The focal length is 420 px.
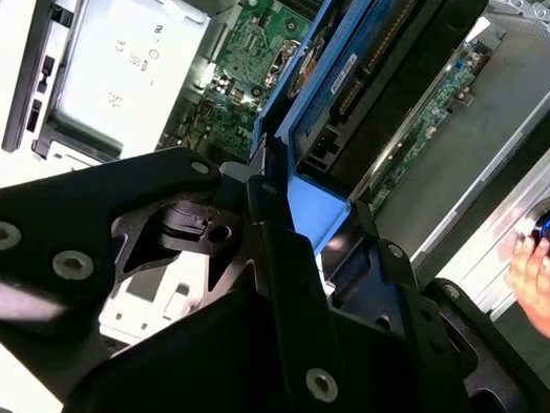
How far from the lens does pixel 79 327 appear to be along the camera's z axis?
6.6 cm

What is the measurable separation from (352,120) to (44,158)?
267 millimetres

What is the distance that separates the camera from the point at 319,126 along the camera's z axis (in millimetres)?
138

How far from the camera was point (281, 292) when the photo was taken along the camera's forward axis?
79 millimetres

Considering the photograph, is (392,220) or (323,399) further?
(392,220)

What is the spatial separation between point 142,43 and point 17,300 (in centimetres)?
26.3

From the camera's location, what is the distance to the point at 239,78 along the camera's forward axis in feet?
1.421

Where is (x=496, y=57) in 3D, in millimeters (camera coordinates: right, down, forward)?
(223, -150, 410)

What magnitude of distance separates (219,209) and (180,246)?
14 millimetres

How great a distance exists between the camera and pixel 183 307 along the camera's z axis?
0.590 m

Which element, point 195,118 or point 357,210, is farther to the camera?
point 195,118

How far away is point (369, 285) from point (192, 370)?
0.207 ft

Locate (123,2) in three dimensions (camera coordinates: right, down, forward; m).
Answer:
(-0.100, -0.135, 0.274)

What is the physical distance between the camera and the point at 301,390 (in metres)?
0.062

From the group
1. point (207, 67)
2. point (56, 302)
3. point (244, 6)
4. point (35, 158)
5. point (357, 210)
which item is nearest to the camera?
point (56, 302)

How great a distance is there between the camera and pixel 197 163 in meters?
0.110

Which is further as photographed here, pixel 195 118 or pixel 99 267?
pixel 195 118

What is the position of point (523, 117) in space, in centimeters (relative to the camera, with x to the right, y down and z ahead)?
(18.6, -6.7, 30.6)

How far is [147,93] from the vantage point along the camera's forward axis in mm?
303

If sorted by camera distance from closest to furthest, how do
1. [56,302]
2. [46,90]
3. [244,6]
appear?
[56,302] < [46,90] < [244,6]

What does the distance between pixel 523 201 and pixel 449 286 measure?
0.475 meters

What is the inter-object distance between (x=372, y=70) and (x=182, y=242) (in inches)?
3.04

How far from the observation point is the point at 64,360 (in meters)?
0.064
